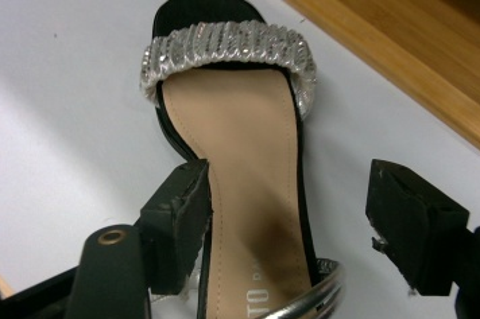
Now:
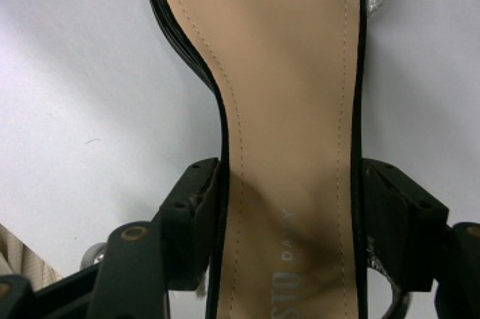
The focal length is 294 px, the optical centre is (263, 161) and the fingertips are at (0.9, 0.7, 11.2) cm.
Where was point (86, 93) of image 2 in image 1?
[108, 184]
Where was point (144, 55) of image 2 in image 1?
[153, 155]
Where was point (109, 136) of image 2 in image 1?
[122, 215]
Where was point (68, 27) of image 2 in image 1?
[100, 141]
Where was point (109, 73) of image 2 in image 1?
[127, 169]
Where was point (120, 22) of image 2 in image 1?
[137, 135]
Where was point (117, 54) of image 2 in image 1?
[134, 156]
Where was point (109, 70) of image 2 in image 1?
[127, 167]
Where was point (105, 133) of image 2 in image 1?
[119, 213]
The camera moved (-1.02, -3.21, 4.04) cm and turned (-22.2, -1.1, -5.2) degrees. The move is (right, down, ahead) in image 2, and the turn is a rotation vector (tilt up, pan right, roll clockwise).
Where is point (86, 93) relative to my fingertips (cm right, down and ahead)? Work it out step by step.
Same point in image 1: (108, 184)
Lens distortion: small
With the camera's turn undone = (108, 184) rotated by (22.2, 1.1, 5.2) degrees = (111, 52)
Disparity in y = 52 − 93 = -41 px
Pixels from centre = 52 − 161 = -109 px
Depth = (focal length × move down − pixels from centre × move ahead) / disparity = (294 × (-3.21) − (-109) × 4.04) / (-41) = (-943.74 − (-440.36)) / (-41) = -503.38 / (-41) = 12.3 cm
Right of the camera = (x − centre x) × depth / focal length = (86 − 263) × 12.3 / 294 = -7.4 cm
Down from the camera = (y − centre y) × depth / focal length = (93 − 161) × 12.3 / 294 = -2.8 cm
Offset = (right, down, depth) − fingertips = (-7.4, -2.8, 12.3) − (0.9, 0.7, 11.2) = (-8.3, -3.5, 1.1) cm
Between the fingers? no
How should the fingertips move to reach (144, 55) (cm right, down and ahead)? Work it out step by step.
Same point in image 1: (153, 155)
Lens distortion: small
With the camera's turn undone = (153, 155) rotated by (22.2, 1.1, 5.2) degrees = (156, 23)
Disparity in y = 23 − 55 = -32 px
Pixels from centre = 23 − 161 = -138 px
Depth = (focal length × move down − pixels from centre × move ahead) / disparity = (294 × (-3.21) − (-138) × 4.04) / (-32) = (-943.74 − (-557.52)) / (-32) = -386.22 / (-32) = 12.1 cm
Right of the camera = (x − centre x) × depth / focal length = (144 − 263) × 12.1 / 294 = -4.9 cm
Down from the camera = (y − centre y) × depth / focal length = (55 − 161) × 12.1 / 294 = -4.4 cm
Offset = (right, down, depth) − fingertips = (-4.9, -4.4, 12.1) − (0.9, 0.7, 11.2) = (-5.8, -5.1, 0.9) cm
Between the fingers? no
